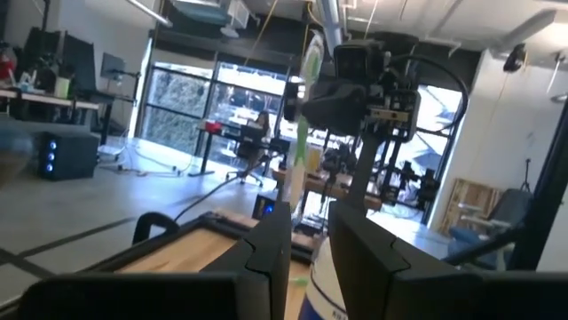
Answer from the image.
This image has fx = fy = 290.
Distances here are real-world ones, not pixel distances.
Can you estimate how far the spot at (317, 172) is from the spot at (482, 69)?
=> 10.5 feet
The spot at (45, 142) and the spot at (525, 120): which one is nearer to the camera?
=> The spot at (45, 142)
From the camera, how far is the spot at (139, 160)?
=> 14.7 feet
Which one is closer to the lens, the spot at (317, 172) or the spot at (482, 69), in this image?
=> The spot at (317, 172)
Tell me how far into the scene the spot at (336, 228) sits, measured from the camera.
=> 0.3 feet
